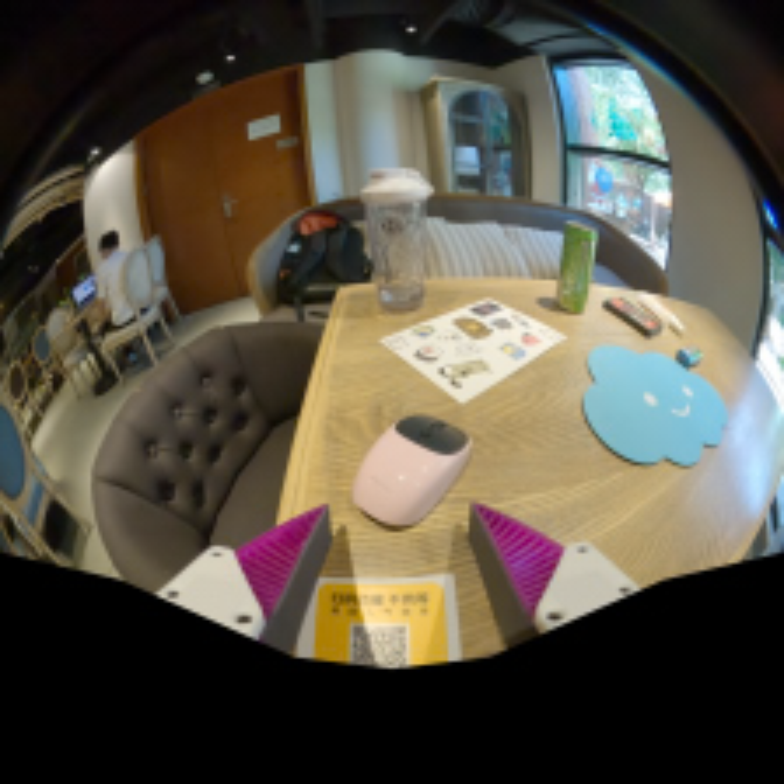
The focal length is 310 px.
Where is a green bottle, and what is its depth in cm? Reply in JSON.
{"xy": [579, 253], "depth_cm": 37.0}
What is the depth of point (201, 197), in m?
2.084
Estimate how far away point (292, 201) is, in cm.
236.9
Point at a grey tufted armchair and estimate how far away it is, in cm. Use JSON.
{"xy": [194, 460], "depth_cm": 48.2}
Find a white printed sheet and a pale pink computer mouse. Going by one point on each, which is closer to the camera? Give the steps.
White printed sheet: at (470, 348), depth ~ 36.6 cm
Pale pink computer mouse: at (411, 470), depth ~ 20.7 cm
Depths: 20.7 < 36.6
Closer: pale pink computer mouse
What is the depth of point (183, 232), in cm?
225.5
